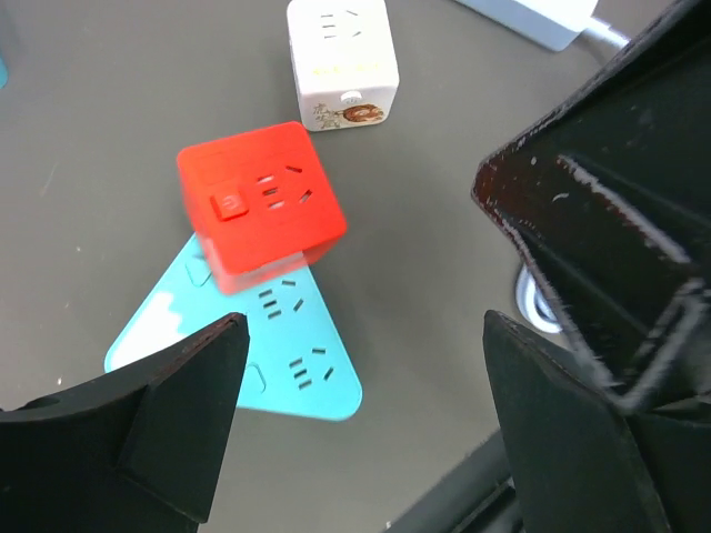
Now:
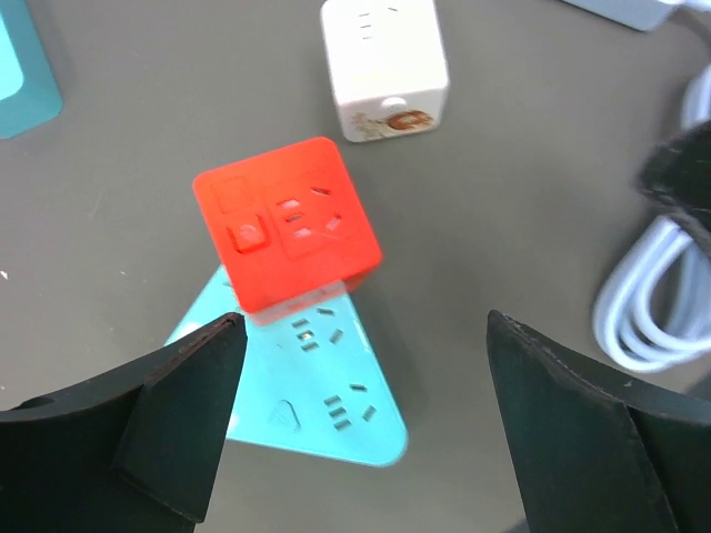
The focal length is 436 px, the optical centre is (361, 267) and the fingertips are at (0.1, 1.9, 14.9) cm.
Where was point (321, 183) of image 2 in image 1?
[294, 162]
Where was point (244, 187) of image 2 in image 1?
[226, 162]
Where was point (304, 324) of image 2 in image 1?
[270, 294]
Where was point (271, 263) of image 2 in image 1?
[250, 231]
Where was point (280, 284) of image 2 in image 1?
[258, 250]
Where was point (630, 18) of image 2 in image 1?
[544, 39]
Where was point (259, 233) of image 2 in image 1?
[239, 204]
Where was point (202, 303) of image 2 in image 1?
[170, 277]
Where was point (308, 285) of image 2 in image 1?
[283, 251]
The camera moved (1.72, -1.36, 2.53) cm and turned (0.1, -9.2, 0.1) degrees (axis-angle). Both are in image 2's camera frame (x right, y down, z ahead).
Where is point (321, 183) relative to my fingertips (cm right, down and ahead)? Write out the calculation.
In image 1: (294, 162)
Lens distortion: small
Corrected for the turn = (294, 162) rotated by (-0.1, 9.2, -0.1) degrees = (364, 164)
Shift in x = 364 - 321 = 43 px
Pixels from centre = 364 - 361 = 3 px
Depth = (focal length × move right - pixels from centre × move ahead) / shift = (436 × 1.72 - 3 × 2.53) / 43 = (749.92 - 7.59) / 43 = 742.33 / 43 = 17.3 cm
Right of the camera = (x - centre x) × depth / focal length = (321 - 361) × 17.3 / 436 = -1.6 cm
Down from the camera = (y - centre y) × depth / focal length = (183 - 267) × 17.3 / 436 = -3.3 cm
Offset = (right, down, depth) - fingertips = (-1.6, -3.3, 17.3) - (0.1, 1.9, 14.9) = (-1.7, -5.2, 2.4) cm
Would closing now pinch that exact spot? no
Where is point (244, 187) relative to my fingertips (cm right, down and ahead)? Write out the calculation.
In image 1: (226, 162)
Lens distortion: small
Corrected for the turn = (226, 162) rotated by (-0.1, 9.2, -0.1) degrees = (300, 167)
Shift in x = 300 - 244 = 56 px
Pixels from centre = 300 - 361 = -61 px
Depth = (focal length × move right - pixels from centre × move ahead) / shift = (436 × 1.72 - (-61) × 2.53) / 56 = (749.92 - (-154.33)) / 56 = 904.25 / 56 = 16.1 cm
Right of the camera = (x - centre x) × depth / focal length = (244 - 361) × 16.1 / 436 = -4.3 cm
Down from the camera = (y - centre y) × depth / focal length = (187 - 267) × 16.1 / 436 = -3.0 cm
Offset = (right, down, depth) - fingertips = (-4.3, -3.0, 16.1) - (0.1, 1.9, 14.9) = (-4.4, -4.9, 1.2) cm
Would closing now pinch that exact spot? no
